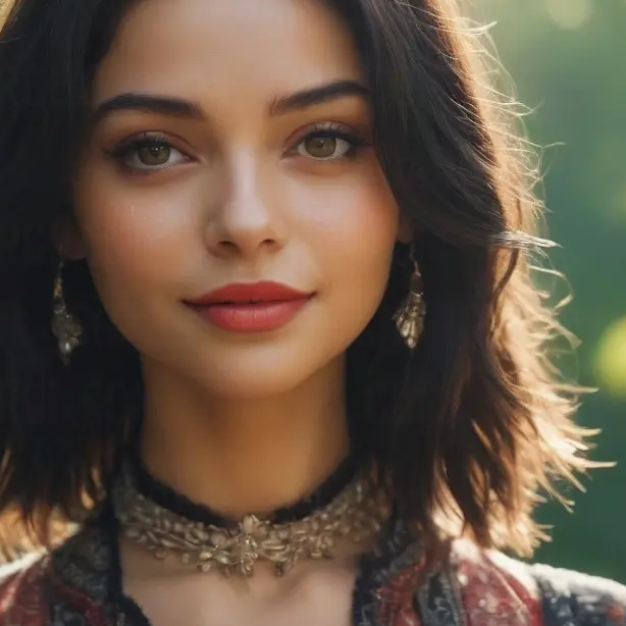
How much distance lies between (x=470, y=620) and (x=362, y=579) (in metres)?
0.14

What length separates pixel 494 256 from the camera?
7.38 ft

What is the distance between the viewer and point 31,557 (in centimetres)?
233

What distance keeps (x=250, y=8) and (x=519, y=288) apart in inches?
22.2

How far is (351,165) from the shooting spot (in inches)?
82.0

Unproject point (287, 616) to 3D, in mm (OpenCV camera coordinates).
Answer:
(-30, 356, 2173)

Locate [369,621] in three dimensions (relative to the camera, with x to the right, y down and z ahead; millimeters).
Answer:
(66, 360, 2167)

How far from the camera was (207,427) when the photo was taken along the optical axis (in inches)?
86.3

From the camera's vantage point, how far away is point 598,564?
4789 millimetres

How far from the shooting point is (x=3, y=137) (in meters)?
2.18

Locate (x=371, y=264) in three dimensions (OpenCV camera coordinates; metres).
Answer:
(0.07, -0.05, 2.09)

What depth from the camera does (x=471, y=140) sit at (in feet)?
7.23

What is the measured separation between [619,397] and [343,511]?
2.16 metres

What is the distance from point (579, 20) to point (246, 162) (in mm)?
3306

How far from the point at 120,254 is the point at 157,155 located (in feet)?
0.38

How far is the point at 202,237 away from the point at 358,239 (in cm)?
18

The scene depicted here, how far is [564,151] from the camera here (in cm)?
514

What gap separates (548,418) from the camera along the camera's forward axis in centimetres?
240
